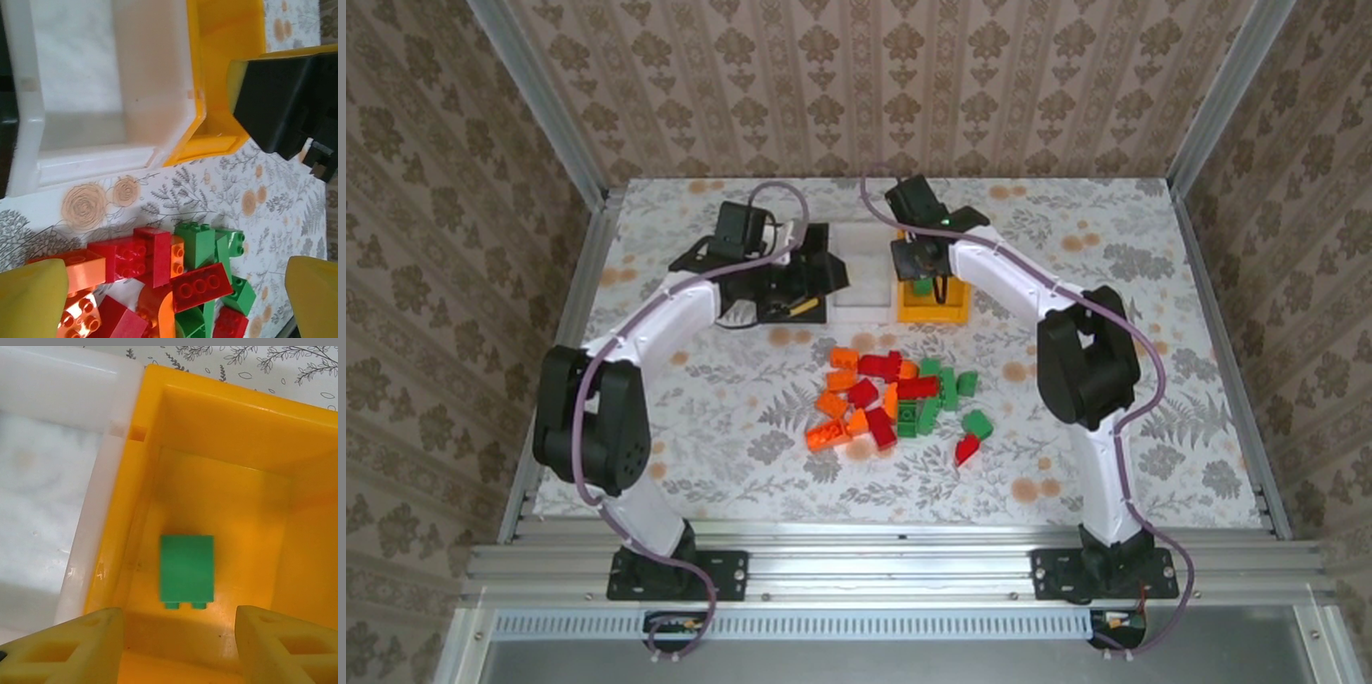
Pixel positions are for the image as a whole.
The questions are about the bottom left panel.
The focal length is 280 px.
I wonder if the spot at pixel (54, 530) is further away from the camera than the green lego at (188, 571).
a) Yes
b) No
a

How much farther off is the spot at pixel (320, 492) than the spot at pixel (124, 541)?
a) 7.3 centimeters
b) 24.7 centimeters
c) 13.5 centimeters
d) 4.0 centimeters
d

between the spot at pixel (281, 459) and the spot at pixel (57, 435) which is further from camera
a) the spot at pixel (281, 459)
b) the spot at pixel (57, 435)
b

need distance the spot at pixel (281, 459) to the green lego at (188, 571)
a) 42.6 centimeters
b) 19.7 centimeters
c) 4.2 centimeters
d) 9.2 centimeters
d

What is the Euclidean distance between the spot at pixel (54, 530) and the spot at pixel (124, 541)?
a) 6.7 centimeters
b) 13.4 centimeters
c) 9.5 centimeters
c

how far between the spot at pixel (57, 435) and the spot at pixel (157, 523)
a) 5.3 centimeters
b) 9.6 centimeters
b

